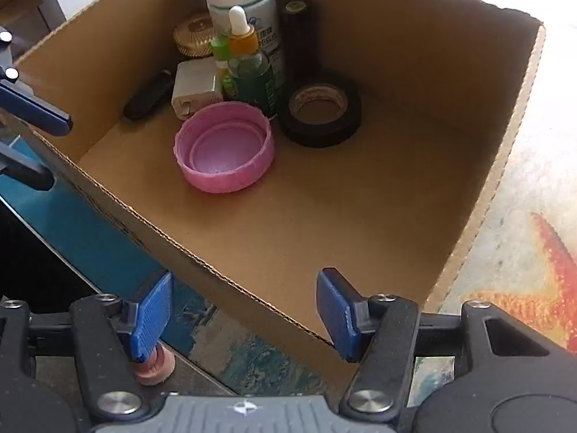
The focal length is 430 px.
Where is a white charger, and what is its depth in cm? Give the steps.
Position in the image: (195, 88)
Opposite edges: (172, 93), (218, 84)
Span in pixels = sqrt((218 - 172)**2 + (93 - 84)**2) = 47 px
True span ~ 3.8 cm
Distance = focal length * true span / span in pixels = 430 * 3.8 / 47 = 34.8 cm
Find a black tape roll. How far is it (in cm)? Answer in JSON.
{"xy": [321, 108], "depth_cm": 32.2}
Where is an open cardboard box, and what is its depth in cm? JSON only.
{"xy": [365, 244], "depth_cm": 25.9}
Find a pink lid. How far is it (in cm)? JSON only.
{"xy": [225, 147], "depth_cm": 32.2}
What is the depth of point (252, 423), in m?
0.050
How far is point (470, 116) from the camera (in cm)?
27.2
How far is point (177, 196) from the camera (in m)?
0.311
